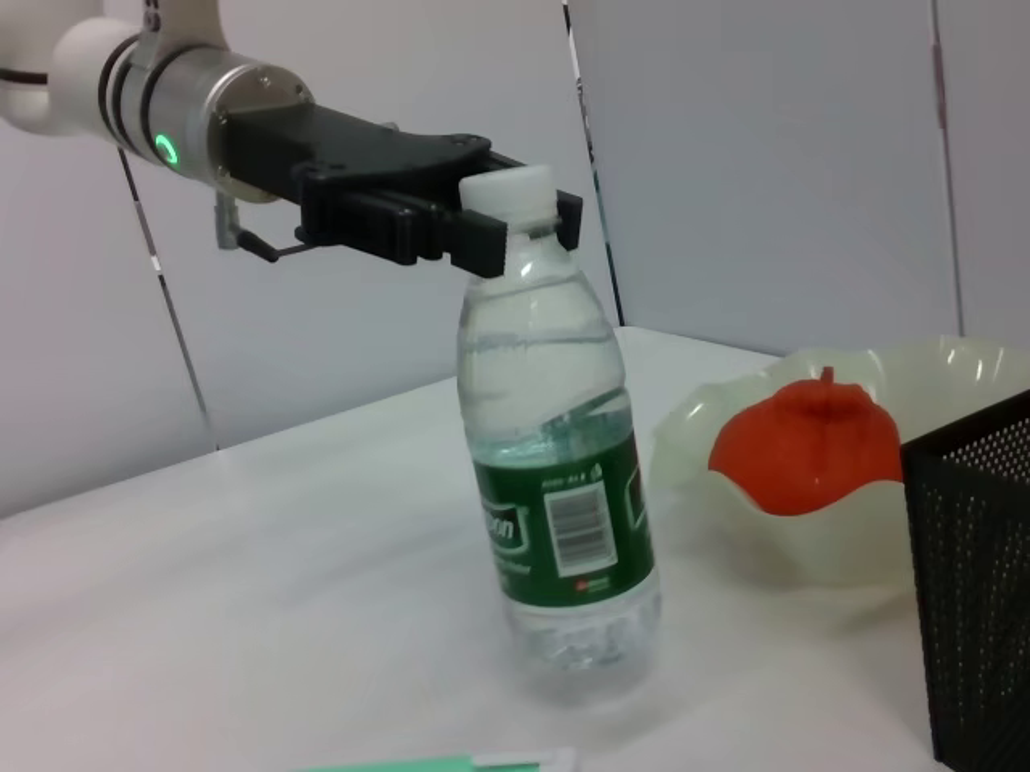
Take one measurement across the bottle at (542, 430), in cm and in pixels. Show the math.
Real size ~ 6.0 cm
Edges: (468, 444), (631, 415)
Size in the image = sqrt((631 - 468)**2 + (444 - 415)**2) = 166 px
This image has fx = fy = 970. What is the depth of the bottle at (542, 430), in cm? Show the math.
Distance = focal length * real size / size in the image = 970 * 6.0 / 166 = 35.1 cm
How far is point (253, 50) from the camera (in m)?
0.78
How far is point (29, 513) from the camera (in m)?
0.77
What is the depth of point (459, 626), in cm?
46.5
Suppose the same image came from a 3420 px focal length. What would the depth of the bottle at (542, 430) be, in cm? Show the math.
Distance = focal length * real size / size in the image = 3420 * 6.0 / 166 = 123.6 cm
